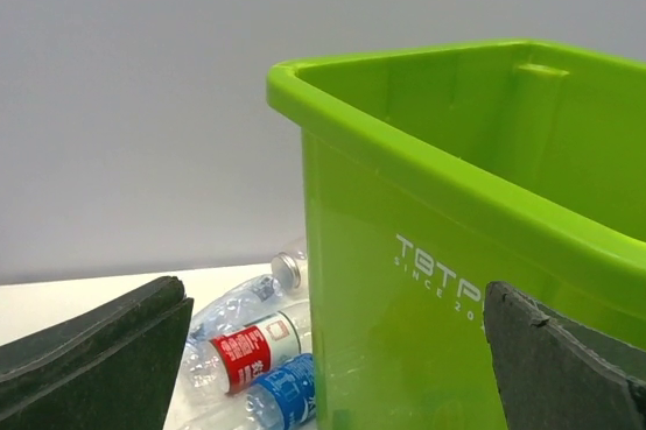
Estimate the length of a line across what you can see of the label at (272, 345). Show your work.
True size ≈ 9.3 cm
Opposite edges: (225, 365), (298, 335)
Apparent size = √((298 - 225)² + (365 - 335)²) = 79 px
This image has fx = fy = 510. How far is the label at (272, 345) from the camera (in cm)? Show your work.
Depth = focal length · true size / apparent size = 510 · 9.3 / 79 = 60.0 cm
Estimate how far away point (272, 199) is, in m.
0.739
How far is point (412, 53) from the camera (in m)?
0.398
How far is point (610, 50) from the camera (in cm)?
73.9
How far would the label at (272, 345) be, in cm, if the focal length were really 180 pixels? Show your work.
Depth = focal length · true size / apparent size = 180 · 9.3 / 79 = 21.2 cm
